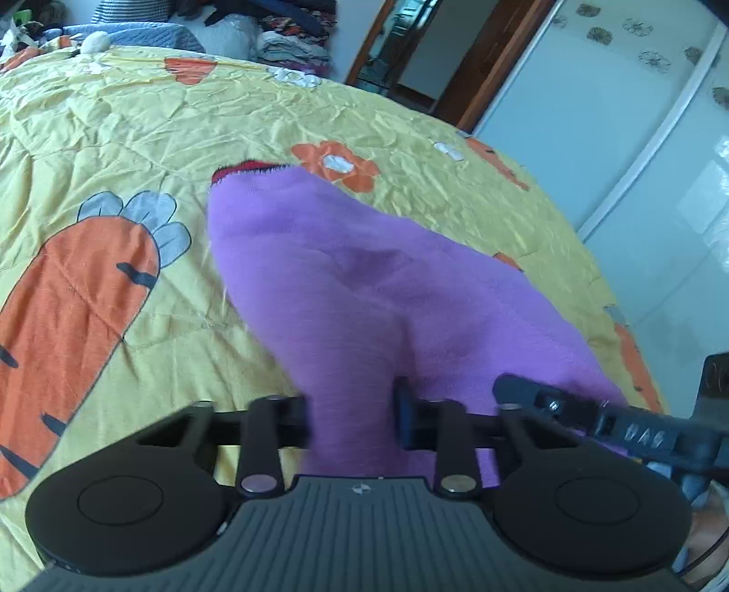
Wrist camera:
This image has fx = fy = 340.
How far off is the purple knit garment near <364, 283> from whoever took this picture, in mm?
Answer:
roughly 193 millimeters
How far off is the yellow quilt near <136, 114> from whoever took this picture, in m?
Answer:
roughly 0.254 meters
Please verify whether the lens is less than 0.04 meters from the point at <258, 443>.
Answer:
no
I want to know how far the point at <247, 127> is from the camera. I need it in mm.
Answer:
roughly 312 millimeters
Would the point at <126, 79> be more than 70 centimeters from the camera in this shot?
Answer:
no
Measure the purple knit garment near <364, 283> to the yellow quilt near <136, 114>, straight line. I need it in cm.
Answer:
roughly 30.9 centimeters
